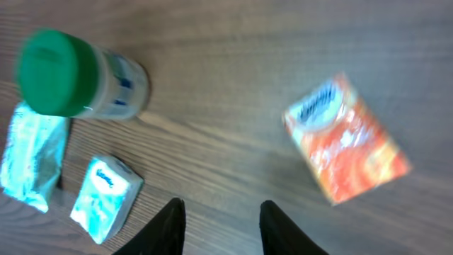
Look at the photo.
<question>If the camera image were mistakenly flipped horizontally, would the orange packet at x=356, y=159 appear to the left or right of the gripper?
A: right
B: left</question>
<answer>B</answer>
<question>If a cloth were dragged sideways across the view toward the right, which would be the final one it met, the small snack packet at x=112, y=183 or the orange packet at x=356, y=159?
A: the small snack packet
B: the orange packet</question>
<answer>B</answer>
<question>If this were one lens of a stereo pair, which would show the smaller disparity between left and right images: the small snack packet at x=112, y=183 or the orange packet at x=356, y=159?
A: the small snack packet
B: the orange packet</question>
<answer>A</answer>
